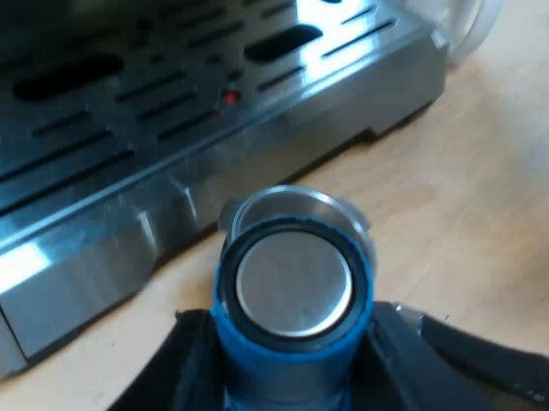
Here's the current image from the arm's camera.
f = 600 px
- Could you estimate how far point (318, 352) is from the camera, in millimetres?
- 87 millimetres
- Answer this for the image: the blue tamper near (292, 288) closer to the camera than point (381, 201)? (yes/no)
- Yes
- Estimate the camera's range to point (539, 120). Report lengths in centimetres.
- 42.1 centimetres
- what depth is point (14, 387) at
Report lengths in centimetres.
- 24.0 centimetres
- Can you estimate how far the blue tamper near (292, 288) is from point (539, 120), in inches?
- 15.0 inches
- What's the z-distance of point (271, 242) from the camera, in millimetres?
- 96 millimetres
